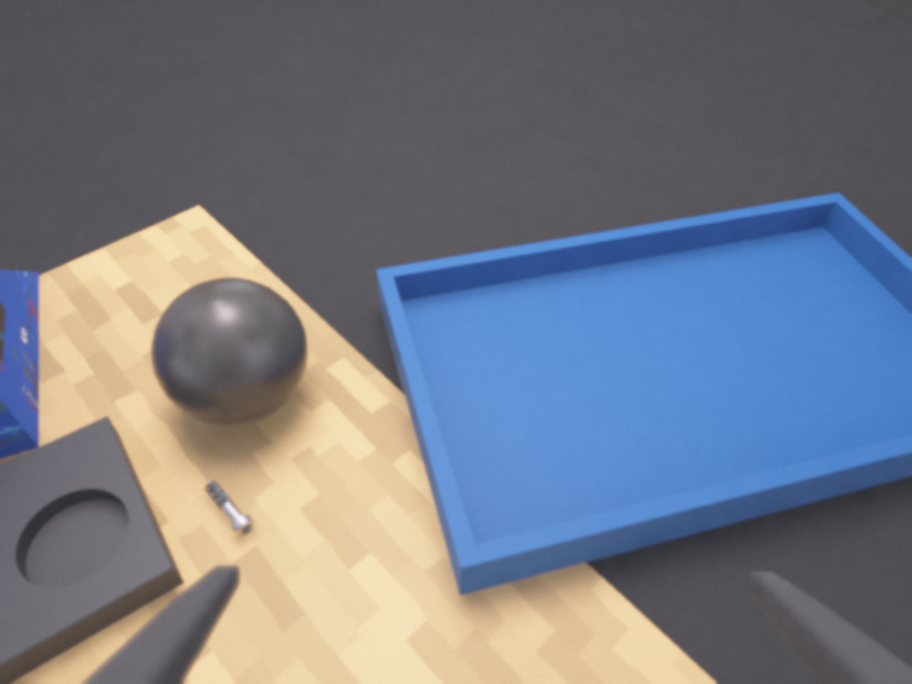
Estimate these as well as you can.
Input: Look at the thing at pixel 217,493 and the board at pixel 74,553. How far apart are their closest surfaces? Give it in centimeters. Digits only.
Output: 1.8
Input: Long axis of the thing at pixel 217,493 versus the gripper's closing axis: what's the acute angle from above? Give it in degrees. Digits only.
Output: 45
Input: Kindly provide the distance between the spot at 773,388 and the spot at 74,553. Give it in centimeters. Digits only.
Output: 26.9
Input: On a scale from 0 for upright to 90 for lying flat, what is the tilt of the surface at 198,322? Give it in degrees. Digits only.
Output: 68
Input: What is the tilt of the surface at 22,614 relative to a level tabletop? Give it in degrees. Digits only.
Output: 0
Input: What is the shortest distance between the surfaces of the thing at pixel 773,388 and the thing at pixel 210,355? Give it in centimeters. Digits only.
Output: 3.4
